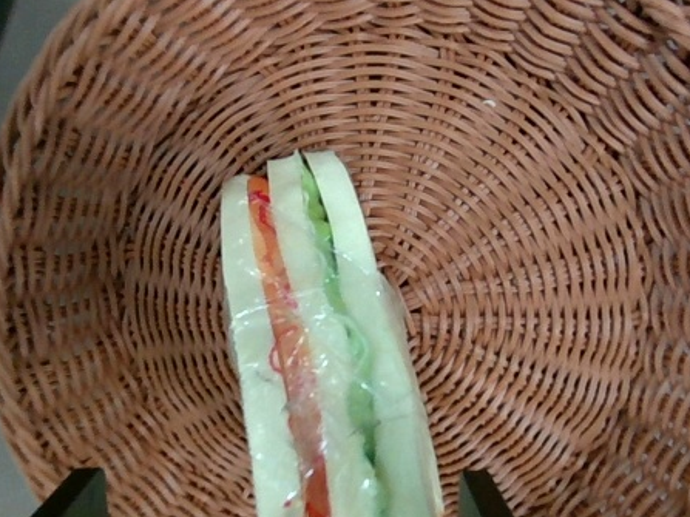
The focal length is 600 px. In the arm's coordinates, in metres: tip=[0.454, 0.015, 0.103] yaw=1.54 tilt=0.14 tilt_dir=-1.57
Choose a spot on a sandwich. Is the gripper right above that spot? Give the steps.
Sandwich: pixel (320, 403)
Where the gripper would land: (286, 478)
Gap right in the picture ≈ 0.008 m
Gap up in the picture ≈ 0.020 m
Picture right, in the arm's axes = (cos(yaw), sin(yaw)) = (cos(1.54), sin(1.54)) = (0.031, 1.000)
Picture up, in the arm's axes = (-sin(yaw), cos(yaw)) = (-1.000, 0.031)
Move = gap right × picture right + gap up × picture up = 0.008 × (0.031, 1.000) + 0.020 × (-1.000, 0.031) = (-0.020, 0.009) m
Target = tip + move = (0.454, 0.015) + (-0.020, 0.009) = (0.434, 0.024) m
Length of the move = √((-0.020)² + 0.009²) = 0.022 m
Lined up (within 0.02 m)? 0.022 ≥ 0.02, so no
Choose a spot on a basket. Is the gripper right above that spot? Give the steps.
Basket: pixel (575, 247)
Where the gripper would land: (286, 478)
Gap right in the picture ≈ 0.093 m
Gap up in the picture ≈ 0.055 m
Picture right, in the arm's axes = (cos(yaw), sin(yaw)) = (cos(1.54), sin(1.54)) = (0.031, 1.000)
Picture up, in the arm's axes = (-sin(yaw), cos(yaw)) = (-1.000, 0.031)
Move = gap right × picture right + gap up × picture up = 0.093 × (0.031, 1.000) + 0.055 × (-1.000, 0.031) = (-0.052, 0.095) m
Target = tip + move = (0.454, 0.015) + (-0.052, 0.095) = (0.402, 0.110) m
Length of the move = √((-0.052)² + 0.095²) = 0.108 m
Lined up (within 0.02 m)? 0.108 ≥ 0.02, so no
